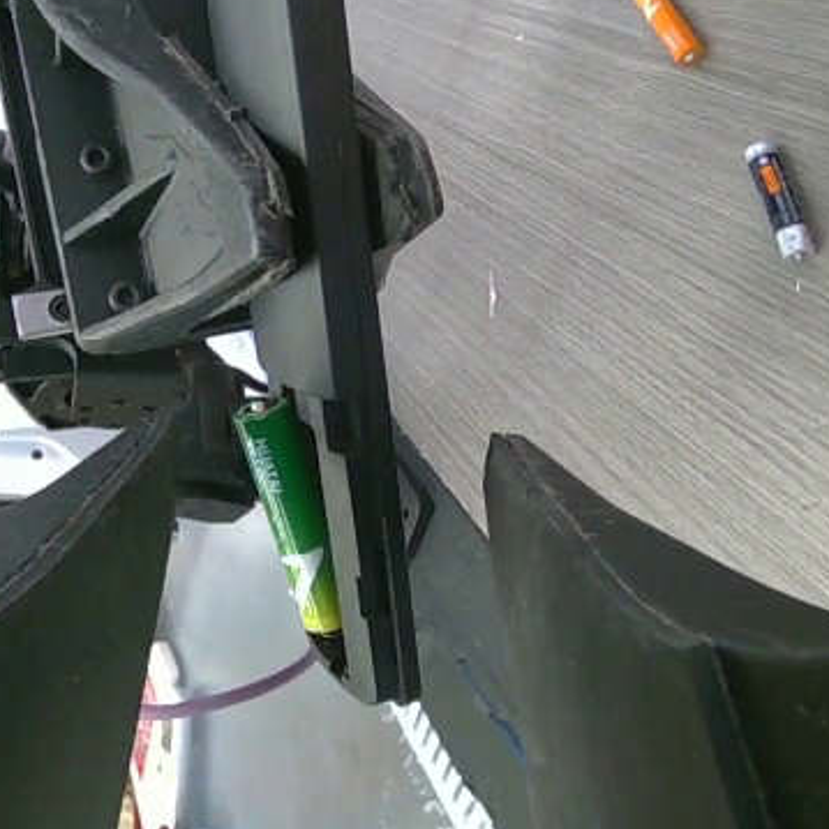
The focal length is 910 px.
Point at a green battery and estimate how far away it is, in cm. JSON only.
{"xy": [292, 518], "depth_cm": 15.7}
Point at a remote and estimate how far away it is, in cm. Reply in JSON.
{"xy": [299, 125], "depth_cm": 12.4}
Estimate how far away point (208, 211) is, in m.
0.136
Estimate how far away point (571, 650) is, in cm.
9.0
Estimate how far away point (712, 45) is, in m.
0.331
